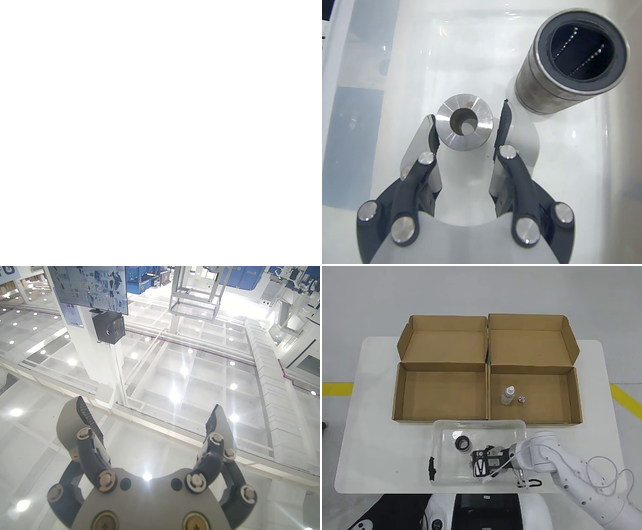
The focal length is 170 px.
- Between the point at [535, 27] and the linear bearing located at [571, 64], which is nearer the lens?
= linear bearing located at [571, 64]
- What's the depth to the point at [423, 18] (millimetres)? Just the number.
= 160
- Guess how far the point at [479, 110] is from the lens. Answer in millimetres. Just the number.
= 109
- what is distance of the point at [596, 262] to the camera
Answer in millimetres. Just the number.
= 144
